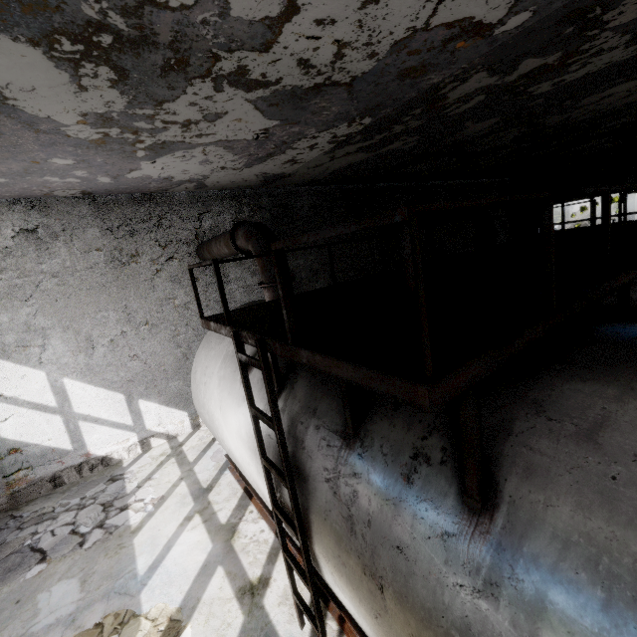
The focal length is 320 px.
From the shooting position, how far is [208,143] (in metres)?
5.96

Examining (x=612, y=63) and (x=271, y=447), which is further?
(x=612, y=63)

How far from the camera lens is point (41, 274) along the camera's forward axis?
7.48 metres

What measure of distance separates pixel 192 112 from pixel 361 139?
3957 mm

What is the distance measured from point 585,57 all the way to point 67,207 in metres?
10.7

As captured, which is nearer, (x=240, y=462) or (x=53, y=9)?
(x=53, y=9)

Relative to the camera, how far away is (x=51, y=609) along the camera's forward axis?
4895mm

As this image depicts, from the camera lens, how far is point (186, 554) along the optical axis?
5.44 metres

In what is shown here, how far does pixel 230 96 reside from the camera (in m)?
4.42

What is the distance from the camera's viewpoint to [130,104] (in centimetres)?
419

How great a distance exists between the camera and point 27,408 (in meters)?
7.53

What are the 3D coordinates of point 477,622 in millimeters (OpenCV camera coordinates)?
(833, 1596, 1672)

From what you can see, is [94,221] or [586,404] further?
[94,221]

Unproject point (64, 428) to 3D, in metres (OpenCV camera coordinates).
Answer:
(-6.35, 2.74, 7.95)

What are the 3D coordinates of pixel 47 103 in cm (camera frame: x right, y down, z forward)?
(-329, -261, 386)

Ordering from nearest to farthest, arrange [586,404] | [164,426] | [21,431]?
[586,404]
[21,431]
[164,426]

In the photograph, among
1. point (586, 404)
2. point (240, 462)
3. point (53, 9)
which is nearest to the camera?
point (586, 404)

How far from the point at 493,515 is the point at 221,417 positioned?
4280 millimetres

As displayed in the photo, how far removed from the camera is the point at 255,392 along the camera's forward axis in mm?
4281

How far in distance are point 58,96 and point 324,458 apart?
16.7 feet

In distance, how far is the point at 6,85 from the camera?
3420mm

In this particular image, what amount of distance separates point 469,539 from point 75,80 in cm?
554

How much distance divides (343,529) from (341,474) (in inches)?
16.0
